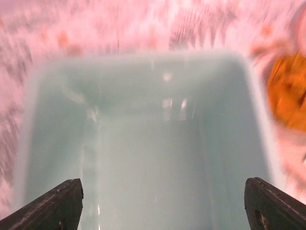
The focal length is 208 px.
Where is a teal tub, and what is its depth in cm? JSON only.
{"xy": [147, 63], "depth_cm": 20.8}
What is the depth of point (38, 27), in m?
0.384
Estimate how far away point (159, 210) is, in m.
0.291
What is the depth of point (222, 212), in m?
0.288
